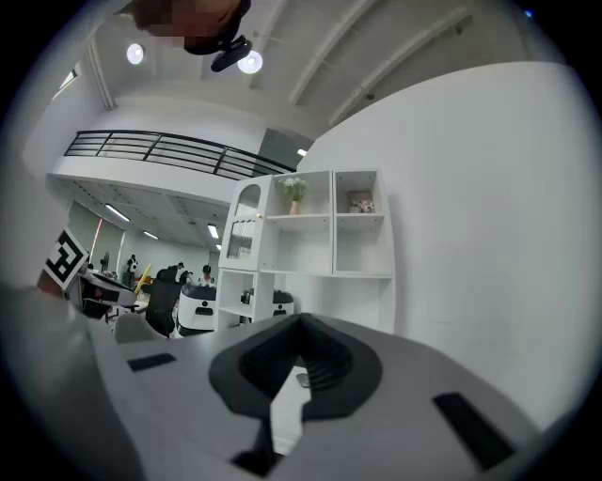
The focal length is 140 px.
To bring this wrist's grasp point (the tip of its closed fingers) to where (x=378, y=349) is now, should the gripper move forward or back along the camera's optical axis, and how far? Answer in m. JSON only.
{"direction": "back", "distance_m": 0.053}

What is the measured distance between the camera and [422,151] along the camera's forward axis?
68.4 cm

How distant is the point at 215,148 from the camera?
2.303 meters

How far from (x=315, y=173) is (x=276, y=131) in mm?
3589

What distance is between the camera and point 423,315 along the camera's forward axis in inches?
22.00

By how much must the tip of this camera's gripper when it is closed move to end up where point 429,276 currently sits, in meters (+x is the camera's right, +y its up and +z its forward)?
(0.682, -0.138, 0.483)

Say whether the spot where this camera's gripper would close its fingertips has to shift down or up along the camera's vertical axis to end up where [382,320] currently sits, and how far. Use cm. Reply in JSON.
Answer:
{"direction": "down", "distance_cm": 39.0}

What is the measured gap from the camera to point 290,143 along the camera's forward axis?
3.451 m

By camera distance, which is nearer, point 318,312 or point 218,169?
point 318,312

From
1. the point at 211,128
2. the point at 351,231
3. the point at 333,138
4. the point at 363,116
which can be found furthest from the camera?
the point at 211,128

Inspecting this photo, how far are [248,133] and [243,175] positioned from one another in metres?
1.455

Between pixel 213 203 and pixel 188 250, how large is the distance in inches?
184.48

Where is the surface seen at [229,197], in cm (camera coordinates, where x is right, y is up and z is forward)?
(-116.6, 69.7, 210.9)

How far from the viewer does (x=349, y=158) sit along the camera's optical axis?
4.570 ft

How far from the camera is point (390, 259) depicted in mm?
606

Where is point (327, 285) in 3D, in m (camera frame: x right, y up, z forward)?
(0.250, -0.431, 1.320)

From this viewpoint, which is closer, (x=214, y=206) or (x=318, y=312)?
(x=318, y=312)

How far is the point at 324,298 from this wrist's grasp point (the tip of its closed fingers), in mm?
1336

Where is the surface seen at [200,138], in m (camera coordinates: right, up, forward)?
(-2.105, 2.132, 2.203)

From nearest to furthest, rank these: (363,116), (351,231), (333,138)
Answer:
(351,231) < (363,116) < (333,138)

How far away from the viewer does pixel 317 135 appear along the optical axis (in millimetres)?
3519

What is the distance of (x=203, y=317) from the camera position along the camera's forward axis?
1071 mm

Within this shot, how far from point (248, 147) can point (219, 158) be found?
2.773 feet

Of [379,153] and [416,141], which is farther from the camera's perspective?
[379,153]

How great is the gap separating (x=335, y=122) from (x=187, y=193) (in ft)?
15.078

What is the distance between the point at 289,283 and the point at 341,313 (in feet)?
3.519

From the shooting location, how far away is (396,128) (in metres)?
0.879
